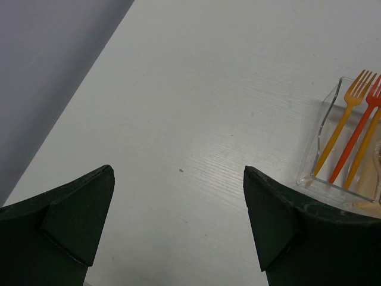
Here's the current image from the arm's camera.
| lateral gap from the fingertips to the bins seen at <341, 188> (cm; count right as positive) | 20.1 |
| fingers to the bins seen at <341, 188> forward along the tool axis (cm) | 6.3 |
